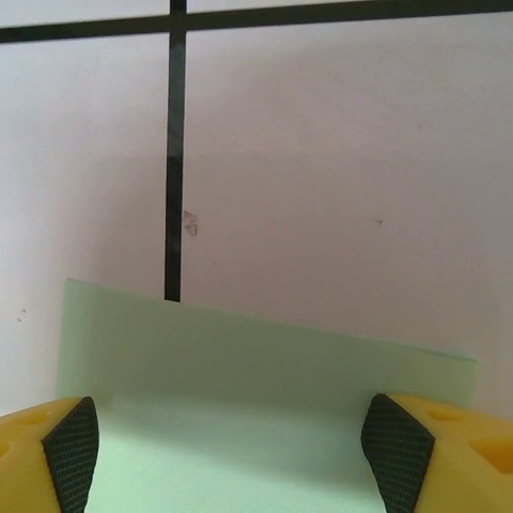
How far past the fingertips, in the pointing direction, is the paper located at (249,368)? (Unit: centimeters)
Still 0.8 centimeters.
